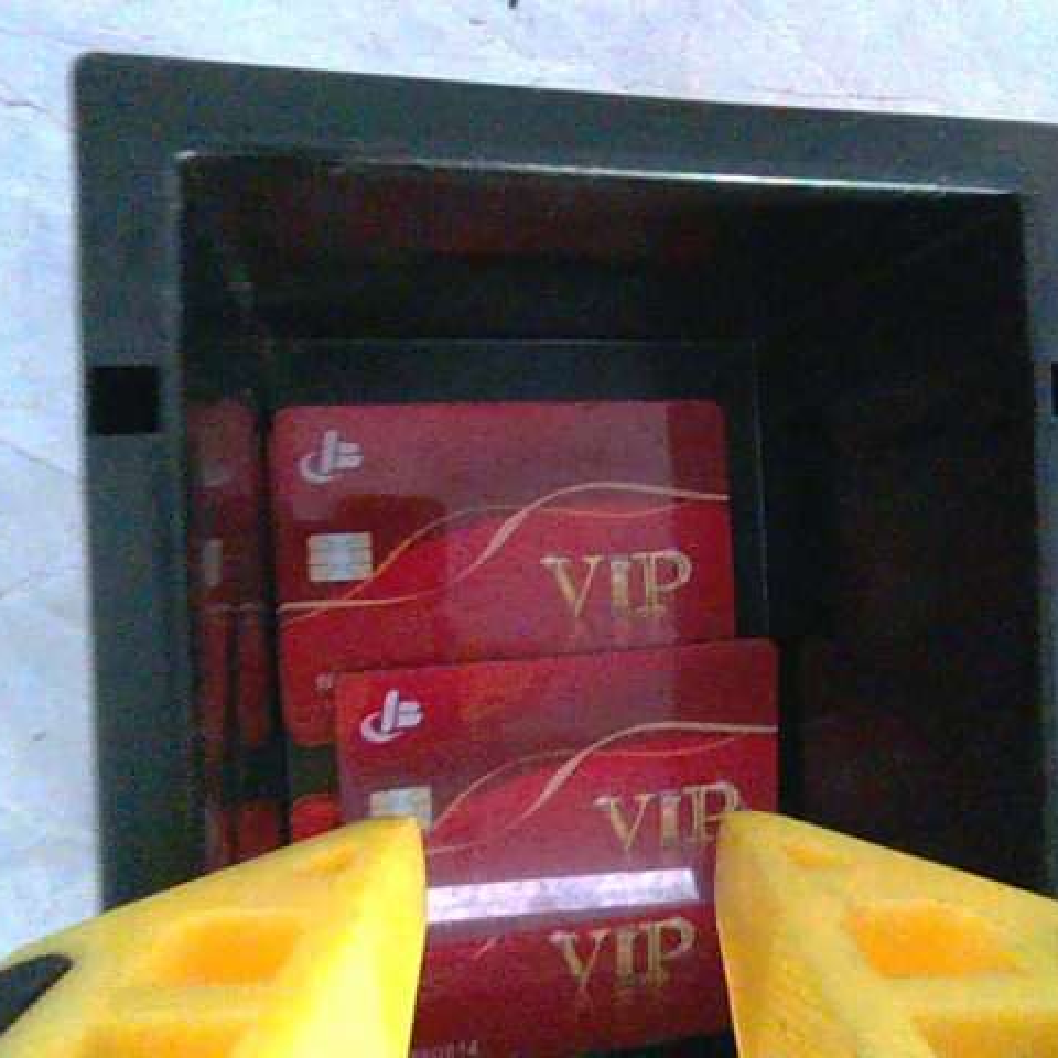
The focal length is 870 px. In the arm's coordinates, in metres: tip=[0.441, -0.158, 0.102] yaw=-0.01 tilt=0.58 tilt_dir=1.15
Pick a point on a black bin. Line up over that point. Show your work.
Black bin: at (135, 552)
Going straight down, the gripper lands at: (471, 746)
Gap right in the picture ≈ -0.044 m
Gap up in the picture ≈ 0.033 m
Picture right, in the arm's axes = (cos(yaw), sin(yaw)) = (cos(-0.01), sin(-0.01)) = (1.000, -0.010)
Picture up, in the arm's axes = (-sin(yaw), cos(yaw)) = (0.010, 1.000)
Move = gap right × picture right + gap up × picture up = -0.044 × (1.000, -0.010) + 0.033 × (0.010, 1.000) = (-0.044, 0.033) m
Goal = tip + move = (0.441, -0.158) + (-0.044, 0.033) = (0.397, -0.125) m
Length of the move = √((-0.044)² + 0.033²) = 0.055 m
Lined up to begin with (within 0.02 m)? 0.055 ≥ 0.02, so no
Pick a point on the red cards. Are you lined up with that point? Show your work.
Red cards: at (499, 541)
Going straight down, the gripper lands at: (471, 746)
Gap right in the picture ≈ 0.005 m
Gap up in the picture ≈ 0.038 m
Picture right, in the arm's axes = (cos(yaw), sin(yaw)) = (cos(-0.01), sin(-0.01)) = (1.000, -0.010)
Picture up, in the arm's axes = (-sin(yaw), cos(yaw)) = (0.010, 1.000)
Move = gap right × picture right + gap up × picture up = 0.005 × (1.000, -0.010) + 0.038 × (0.010, 1.000) = (0.005, 0.038) m
Goal = tip + move = (0.441, -0.158) + (0.005, 0.038) = (0.446, -0.120) m
Length of the move = √(0.005² + 0.038²) = 0.038 m
Lined up (within 0.02 m)? 0.038 ≥ 0.02, so no
